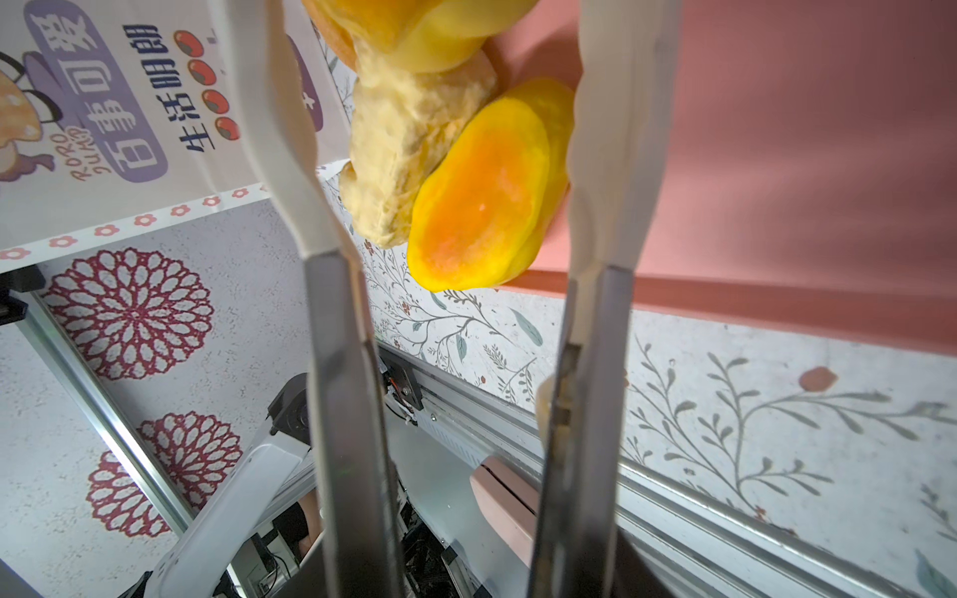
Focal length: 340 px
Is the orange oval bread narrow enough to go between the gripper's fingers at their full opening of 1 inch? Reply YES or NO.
NO

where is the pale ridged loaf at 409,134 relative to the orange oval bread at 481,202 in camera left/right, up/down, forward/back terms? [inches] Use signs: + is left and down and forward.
1.1, -0.9, -0.3

